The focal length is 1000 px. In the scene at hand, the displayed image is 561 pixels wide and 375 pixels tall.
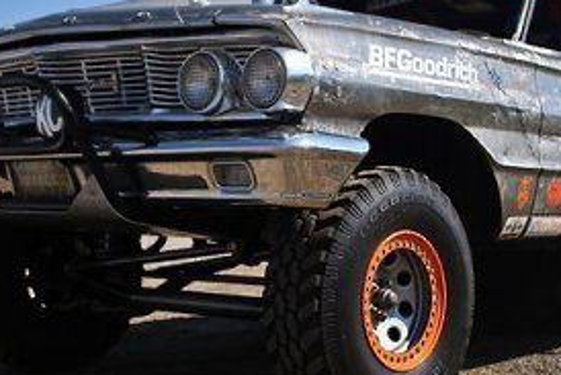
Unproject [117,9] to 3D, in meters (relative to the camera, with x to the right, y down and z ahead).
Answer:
(-0.63, -0.69, 3.88)

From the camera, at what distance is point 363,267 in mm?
3576

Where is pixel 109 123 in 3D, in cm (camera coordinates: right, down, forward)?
(-62, -23, 366)

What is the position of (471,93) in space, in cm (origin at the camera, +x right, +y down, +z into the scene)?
(80, -39, 418)

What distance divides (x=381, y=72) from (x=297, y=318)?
3.17 feet

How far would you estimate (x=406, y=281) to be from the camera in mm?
3971

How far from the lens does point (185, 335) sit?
660cm

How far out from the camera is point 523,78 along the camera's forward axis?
15.0ft

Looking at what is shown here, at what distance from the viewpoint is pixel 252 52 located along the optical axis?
135 inches

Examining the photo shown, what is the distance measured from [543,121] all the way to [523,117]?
0.65ft

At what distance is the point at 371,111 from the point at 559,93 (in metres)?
1.57

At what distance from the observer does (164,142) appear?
11.5 ft

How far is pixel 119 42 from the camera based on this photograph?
3626mm

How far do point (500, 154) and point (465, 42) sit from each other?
517 mm

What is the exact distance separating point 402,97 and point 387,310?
83 cm

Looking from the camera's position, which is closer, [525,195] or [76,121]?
[76,121]

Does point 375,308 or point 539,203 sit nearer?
point 375,308

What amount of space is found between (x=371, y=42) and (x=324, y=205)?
66cm

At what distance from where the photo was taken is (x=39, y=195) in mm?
3889

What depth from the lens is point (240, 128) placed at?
11.3 ft
